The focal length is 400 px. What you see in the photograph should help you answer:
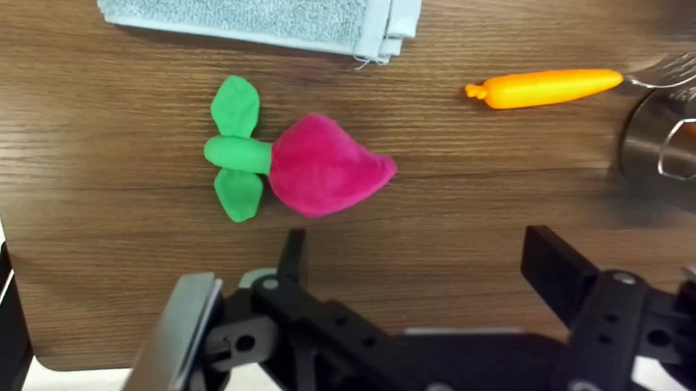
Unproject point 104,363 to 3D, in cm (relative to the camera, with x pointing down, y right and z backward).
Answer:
(12.5, -18.3, -30.0)

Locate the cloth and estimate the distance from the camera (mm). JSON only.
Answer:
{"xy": [255, 20], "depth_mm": 211}

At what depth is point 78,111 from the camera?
9.27 inches

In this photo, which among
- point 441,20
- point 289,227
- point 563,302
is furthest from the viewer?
point 289,227

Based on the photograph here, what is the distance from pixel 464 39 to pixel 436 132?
5.9cm

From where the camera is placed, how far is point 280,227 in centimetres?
27.4

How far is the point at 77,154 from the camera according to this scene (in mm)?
243

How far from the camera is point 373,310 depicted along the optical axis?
309 mm

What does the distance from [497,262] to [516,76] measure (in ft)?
0.45

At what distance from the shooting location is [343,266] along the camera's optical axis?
11.48 inches

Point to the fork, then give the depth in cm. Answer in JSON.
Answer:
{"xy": [548, 89], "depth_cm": 24.1}

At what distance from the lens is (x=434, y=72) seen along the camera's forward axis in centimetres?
25.3

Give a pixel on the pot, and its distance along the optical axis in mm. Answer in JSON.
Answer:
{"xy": [646, 163], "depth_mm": 265}

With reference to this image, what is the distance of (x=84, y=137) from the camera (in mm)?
240

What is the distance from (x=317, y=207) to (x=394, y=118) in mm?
83

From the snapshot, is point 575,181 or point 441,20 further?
point 575,181

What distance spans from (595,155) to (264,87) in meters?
0.23

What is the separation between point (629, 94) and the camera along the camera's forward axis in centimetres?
26.9

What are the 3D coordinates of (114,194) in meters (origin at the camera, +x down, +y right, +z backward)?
(-0.001, -0.149, -0.254)

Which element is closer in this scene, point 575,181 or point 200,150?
point 200,150
